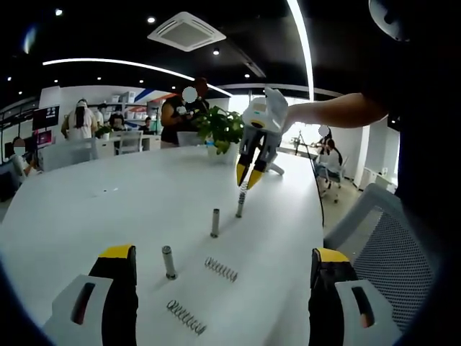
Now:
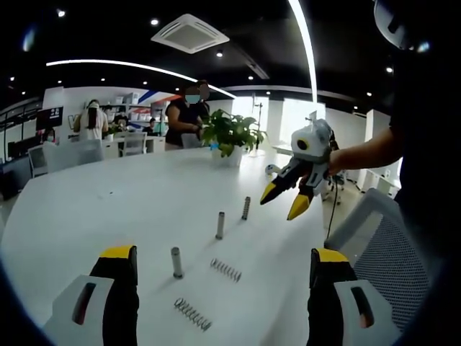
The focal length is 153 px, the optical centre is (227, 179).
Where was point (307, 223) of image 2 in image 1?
[304, 220]
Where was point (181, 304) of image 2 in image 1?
[174, 306]
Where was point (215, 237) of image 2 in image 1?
[209, 235]
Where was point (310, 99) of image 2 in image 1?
[307, 97]
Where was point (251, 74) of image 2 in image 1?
[248, 72]
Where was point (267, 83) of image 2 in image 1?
[264, 82]
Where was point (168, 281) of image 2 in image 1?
[161, 282]
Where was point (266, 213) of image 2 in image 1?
[261, 210]
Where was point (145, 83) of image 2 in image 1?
[141, 81]
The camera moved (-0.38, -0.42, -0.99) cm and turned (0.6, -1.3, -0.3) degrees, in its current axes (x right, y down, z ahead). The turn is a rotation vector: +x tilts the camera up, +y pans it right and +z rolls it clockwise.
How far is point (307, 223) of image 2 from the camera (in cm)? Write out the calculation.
In image 1: (304, 220)
Lens distortion: too large to triangulate
Depth by eye ≈ 36.1 cm
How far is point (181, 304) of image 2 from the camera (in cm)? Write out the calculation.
In image 1: (174, 306)
Lens distortion: too large to triangulate
Depth by eye ≈ 14.1 cm
